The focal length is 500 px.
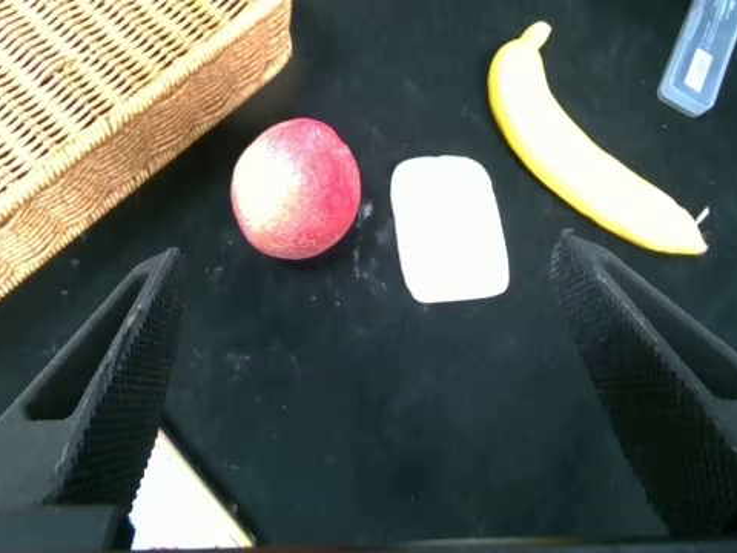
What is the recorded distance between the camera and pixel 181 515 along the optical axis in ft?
0.785

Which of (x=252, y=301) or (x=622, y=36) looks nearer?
(x=252, y=301)

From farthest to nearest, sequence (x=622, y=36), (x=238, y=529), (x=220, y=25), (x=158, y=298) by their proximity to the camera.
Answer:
(x=622, y=36) > (x=220, y=25) > (x=238, y=529) > (x=158, y=298)

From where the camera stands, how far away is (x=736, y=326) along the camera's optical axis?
1.124 feet

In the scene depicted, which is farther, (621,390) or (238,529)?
(238,529)

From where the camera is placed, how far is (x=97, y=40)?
284 mm

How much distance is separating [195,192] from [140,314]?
21.1 centimetres

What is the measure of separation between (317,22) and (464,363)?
0.240m

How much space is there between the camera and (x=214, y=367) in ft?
0.870

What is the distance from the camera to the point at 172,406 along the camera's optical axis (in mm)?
257

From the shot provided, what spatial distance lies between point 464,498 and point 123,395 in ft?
0.793

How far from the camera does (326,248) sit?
264mm

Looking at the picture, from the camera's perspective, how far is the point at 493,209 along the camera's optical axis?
305 mm

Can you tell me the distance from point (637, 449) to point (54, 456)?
97 millimetres

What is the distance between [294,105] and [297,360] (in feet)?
0.522

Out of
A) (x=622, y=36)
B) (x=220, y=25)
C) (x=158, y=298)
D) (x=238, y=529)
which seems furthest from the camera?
(x=622, y=36)

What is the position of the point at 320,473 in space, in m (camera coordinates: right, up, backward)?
(-0.026, -0.106, -0.265)

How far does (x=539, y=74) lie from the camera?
31.7 cm

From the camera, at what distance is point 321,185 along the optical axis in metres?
0.235

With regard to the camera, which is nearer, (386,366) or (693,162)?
(386,366)

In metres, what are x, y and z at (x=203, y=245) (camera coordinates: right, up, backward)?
(-0.095, 0.018, -0.279)

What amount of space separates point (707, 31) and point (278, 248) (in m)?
0.369

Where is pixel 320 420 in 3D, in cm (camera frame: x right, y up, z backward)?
(-2.7, -7.9, -27.1)
